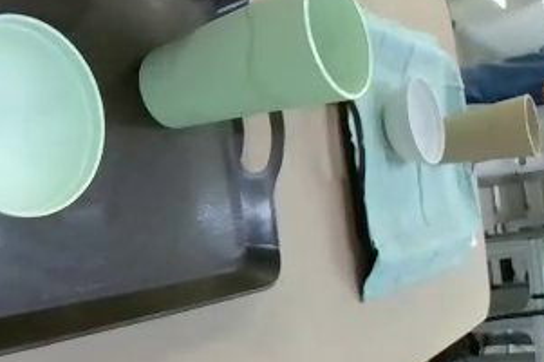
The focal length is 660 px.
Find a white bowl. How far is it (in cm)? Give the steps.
Location: (411, 114)
Edges: (413, 78), (413, 161)
Size in the image = 161 - 78 = 83 px
Real size ≈ 11.5 cm
Distance = focal length × real size / size in the image = 660 × 11.5 / 83 = 91.4 cm
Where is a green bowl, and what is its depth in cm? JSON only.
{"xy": [13, 113], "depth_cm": 38.9}
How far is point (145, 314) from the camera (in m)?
0.506
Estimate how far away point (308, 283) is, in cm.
74.3
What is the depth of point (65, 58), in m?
0.406
